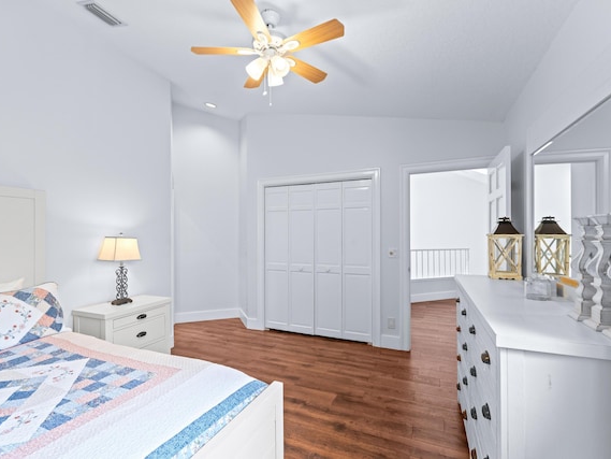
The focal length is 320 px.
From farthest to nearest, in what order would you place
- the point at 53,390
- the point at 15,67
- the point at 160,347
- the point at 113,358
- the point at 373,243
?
1. the point at 373,243
2. the point at 160,347
3. the point at 15,67
4. the point at 113,358
5. the point at 53,390

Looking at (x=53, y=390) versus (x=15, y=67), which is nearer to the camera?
(x=53, y=390)

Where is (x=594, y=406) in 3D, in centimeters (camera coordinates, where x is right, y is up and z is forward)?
(91, -56, 106)

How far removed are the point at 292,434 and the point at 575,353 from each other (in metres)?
1.64

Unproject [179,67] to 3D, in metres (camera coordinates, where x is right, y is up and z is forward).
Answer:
(-1.25, 1.61, 3.18)

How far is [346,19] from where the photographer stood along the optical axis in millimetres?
2030

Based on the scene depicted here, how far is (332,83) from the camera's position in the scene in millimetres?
2972

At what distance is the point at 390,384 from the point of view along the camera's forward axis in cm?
277

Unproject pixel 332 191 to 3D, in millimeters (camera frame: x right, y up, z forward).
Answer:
(323, 460, 3989)

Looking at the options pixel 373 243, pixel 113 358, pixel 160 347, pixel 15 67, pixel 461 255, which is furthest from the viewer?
pixel 461 255

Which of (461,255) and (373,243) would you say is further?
(461,255)

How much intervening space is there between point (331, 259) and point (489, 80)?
93.3 inches

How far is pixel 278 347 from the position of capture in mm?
3640

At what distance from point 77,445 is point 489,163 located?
3648mm

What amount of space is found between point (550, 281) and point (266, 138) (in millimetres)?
3419

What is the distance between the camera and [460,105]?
3.02 meters

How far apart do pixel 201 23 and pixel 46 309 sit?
220cm

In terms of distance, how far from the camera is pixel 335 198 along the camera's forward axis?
3.97 meters

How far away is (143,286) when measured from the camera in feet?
10.7

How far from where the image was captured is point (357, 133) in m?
3.81

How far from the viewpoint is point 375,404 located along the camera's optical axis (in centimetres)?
243

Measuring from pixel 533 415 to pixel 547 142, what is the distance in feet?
4.95

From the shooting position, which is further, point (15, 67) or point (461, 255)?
point (461, 255)
